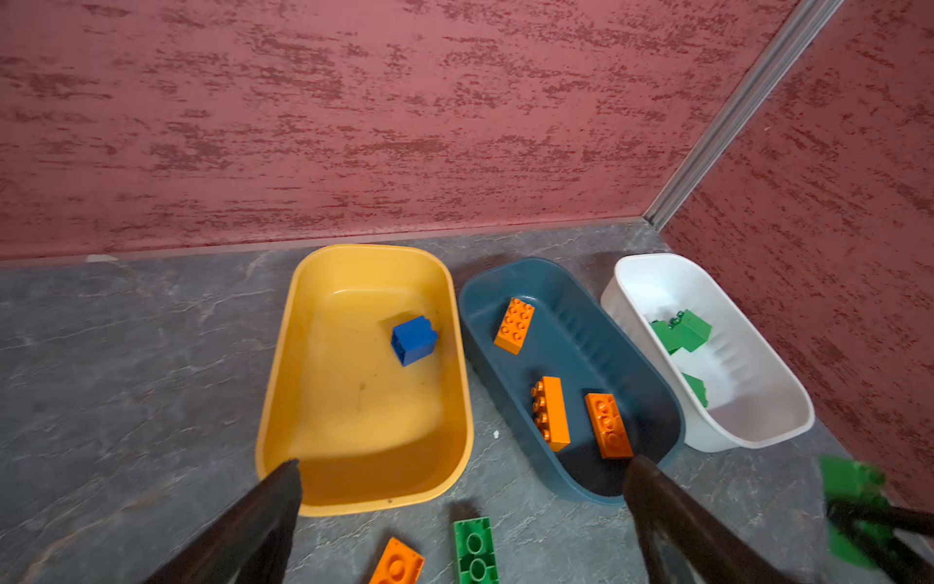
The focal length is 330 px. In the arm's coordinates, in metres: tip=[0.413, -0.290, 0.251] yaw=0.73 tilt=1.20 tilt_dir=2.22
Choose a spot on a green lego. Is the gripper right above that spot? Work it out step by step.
Green lego: at (465, 540)
Going straight down, the gripper lands at: (403, 559)
Gap right in the image ≈ 0.049 m
Gap up in the image ≈ 0.011 m
Image right, in the arm's axes = (cos(yaw), sin(yaw)) = (cos(0.73), sin(0.73)) = (0.745, 0.667)
Image up, in the arm's axes = (-sin(yaw), cos(yaw)) = (-0.667, 0.745)
Move = gap right × image right + gap up × image up = 0.049 × (0.745, 0.667) + 0.011 × (-0.667, 0.745) = (0.029, 0.041) m
Target = tip + move = (0.413, -0.290) + (0.029, 0.041) = (0.442, -0.249) m
Length of the move = √(0.029² + 0.041²) = 0.050 m
Lined up (within 0.02 m)? 0.050 ≥ 0.02, so no
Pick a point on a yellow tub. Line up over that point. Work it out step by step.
Yellow tub: at (371, 420)
Going straight down, the gripper lands at: (403, 559)
Gap right in the image ≈ -0.042 m
Gap up in the image ≈ 0.102 m
Image right, in the arm's axes = (cos(yaw), sin(yaw)) = (cos(0.73), sin(0.73)) = (0.745, 0.667)
Image up, in the arm's axes = (-sin(yaw), cos(yaw)) = (-0.667, 0.745)
Move = gap right × image right + gap up × image up = -0.042 × (0.745, 0.667) + 0.102 × (-0.667, 0.745) = (-0.099, 0.048) m
Target = tip + move = (0.413, -0.290) + (-0.099, 0.048) = (0.314, -0.242) m
Length of the move = √((-0.099)² + 0.048²) = 0.110 m
Lined up already (within 0.02 m)? 0.110 ≥ 0.02, so no
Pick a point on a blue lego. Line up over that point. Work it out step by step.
Blue lego: at (413, 335)
Going straight down, the gripper lands at: (403, 559)
Gap right in the image ≈ -0.010 m, after correcting for the viewing angle (in raw pixels, the point is right of the landing spot)
Gap up in the image ≈ 0.176 m
Image right, in the arm's axes = (cos(yaw), sin(yaw)) = (cos(0.73), sin(0.73)) = (0.745, 0.667)
Image up, in the arm's axes = (-sin(yaw), cos(yaw)) = (-0.667, 0.745)
Move = gap right × image right + gap up × image up = -0.010 × (0.745, 0.667) + 0.176 × (-0.667, 0.745) = (-0.125, 0.124) m
Target = tip + move = (0.413, -0.290) + (-0.125, 0.124) = (0.288, -0.166) m
Length of the move = √((-0.125)² + 0.124²) = 0.176 m
Lined up already (within 0.02 m)? 0.176 ≥ 0.02, so no
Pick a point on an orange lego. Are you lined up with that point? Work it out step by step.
Orange lego: at (614, 445)
Going straight down, the gripper lands at: (403, 559)
Gap right in the image ≈ 0.211 m
Gap up in the image ≈ 0.090 m
Image right, in the arm's axes = (cos(yaw), sin(yaw)) = (cos(0.73), sin(0.73)) = (0.745, 0.667)
Image up, in the arm's axes = (-sin(yaw), cos(yaw)) = (-0.667, 0.745)
Move = gap right × image right + gap up × image up = 0.211 × (0.745, 0.667) + 0.090 × (-0.667, 0.745) = (0.097, 0.208) m
Target = tip + move = (0.413, -0.290) + (0.097, 0.208) = (0.510, -0.082) m
Length of the move = √(0.097² + 0.208²) = 0.230 m
Lined up (within 0.02 m)? 0.230 ≥ 0.02, so no
